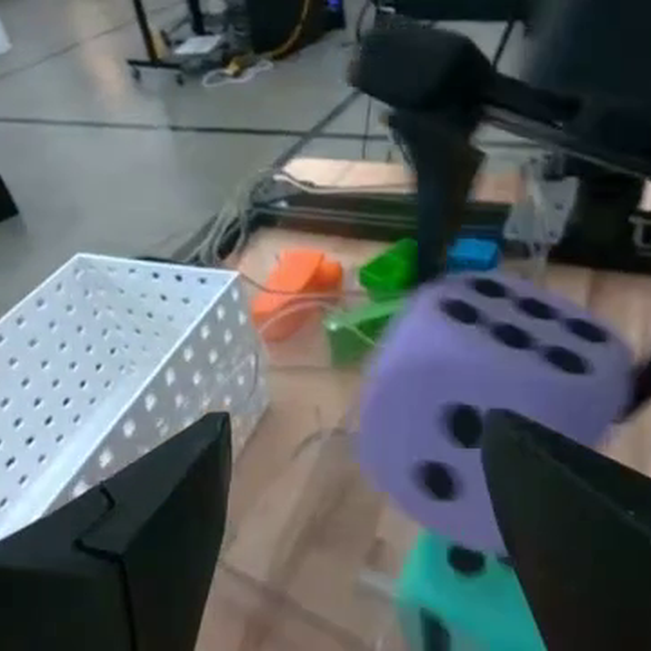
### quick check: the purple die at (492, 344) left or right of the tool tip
right

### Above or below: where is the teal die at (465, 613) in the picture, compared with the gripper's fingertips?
Below

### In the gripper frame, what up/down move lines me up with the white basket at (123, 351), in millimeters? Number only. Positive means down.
128

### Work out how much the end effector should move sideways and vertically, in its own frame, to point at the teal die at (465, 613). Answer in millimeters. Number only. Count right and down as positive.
(55, 137)

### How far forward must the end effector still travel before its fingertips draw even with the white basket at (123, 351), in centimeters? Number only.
35.8

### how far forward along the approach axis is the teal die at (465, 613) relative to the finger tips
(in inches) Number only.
3.5

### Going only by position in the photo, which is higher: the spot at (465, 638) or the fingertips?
The fingertips

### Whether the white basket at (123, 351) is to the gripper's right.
No

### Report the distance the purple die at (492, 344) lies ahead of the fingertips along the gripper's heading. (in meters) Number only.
0.080

